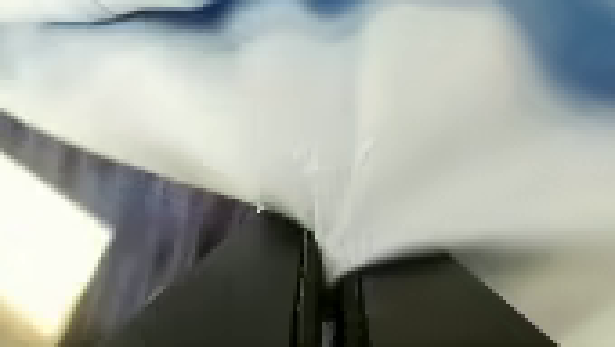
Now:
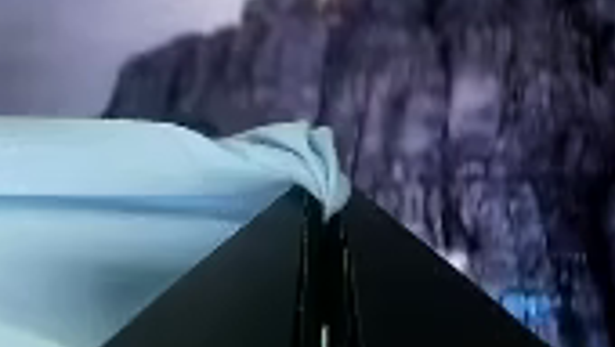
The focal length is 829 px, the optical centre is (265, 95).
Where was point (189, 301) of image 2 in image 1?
on the gripper
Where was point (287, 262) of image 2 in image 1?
on the gripper
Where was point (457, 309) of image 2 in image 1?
on the gripper
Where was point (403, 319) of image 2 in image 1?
on the gripper
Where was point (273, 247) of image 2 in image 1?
on the gripper
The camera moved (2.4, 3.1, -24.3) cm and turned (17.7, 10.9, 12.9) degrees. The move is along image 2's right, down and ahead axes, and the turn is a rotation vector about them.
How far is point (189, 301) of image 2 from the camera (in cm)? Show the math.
In image 1: it moves with the camera, so can't triangulate
Estimated depth ≈ 11.4 cm
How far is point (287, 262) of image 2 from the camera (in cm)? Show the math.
In image 1: it moves with the camera, so can't triangulate
Estimated depth ≈ 13.1 cm
